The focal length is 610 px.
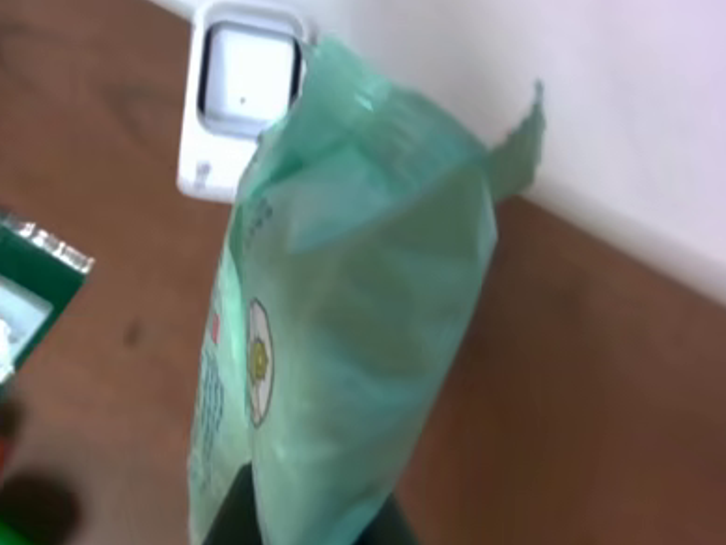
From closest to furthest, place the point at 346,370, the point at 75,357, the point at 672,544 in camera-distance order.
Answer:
the point at 346,370, the point at 75,357, the point at 672,544

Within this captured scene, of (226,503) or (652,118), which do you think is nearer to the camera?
(226,503)

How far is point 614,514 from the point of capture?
0.514 metres

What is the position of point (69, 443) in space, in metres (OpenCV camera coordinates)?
(-0.201, 0.118, 0.393)

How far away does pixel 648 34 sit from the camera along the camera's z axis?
0.421 metres

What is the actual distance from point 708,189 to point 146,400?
47.5 cm

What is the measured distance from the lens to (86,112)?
46.9 cm

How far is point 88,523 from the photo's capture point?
383 mm

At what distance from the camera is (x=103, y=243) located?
44.2 cm

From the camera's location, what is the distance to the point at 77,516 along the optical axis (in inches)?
15.04

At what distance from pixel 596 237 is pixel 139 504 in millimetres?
462

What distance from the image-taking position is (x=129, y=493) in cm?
39.7

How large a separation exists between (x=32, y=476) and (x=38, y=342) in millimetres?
91

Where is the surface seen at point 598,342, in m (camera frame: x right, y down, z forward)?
(0.207, 0.063, 0.561)

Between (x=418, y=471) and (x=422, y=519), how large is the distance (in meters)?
0.035

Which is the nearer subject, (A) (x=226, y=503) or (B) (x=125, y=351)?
(A) (x=226, y=503)

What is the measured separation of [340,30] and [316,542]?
483mm

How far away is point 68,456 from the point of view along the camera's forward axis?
0.391 meters

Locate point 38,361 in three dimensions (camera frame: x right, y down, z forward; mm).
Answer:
(-229, 62, 402)

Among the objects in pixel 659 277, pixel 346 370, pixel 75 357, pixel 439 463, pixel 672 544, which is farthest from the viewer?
pixel 659 277

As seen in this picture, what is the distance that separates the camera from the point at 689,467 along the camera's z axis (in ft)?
1.807

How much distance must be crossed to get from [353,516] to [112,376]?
15.47 inches

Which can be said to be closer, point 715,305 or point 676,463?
point 676,463
